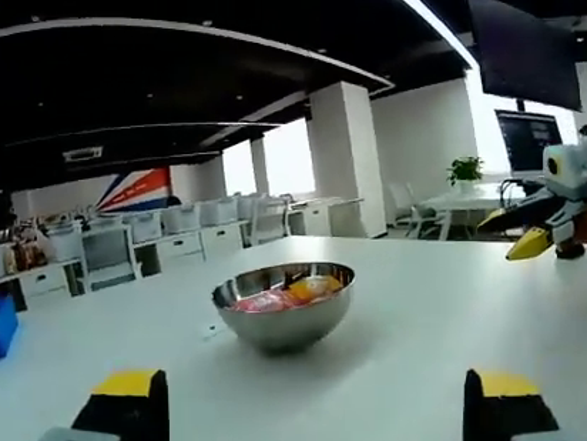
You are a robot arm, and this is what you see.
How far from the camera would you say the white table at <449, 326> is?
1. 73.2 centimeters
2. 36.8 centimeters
2
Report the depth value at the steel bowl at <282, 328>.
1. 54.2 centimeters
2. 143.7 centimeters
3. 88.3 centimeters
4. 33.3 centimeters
4
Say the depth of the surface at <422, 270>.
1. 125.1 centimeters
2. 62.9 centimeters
2
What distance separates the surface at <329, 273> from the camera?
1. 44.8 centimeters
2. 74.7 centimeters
1
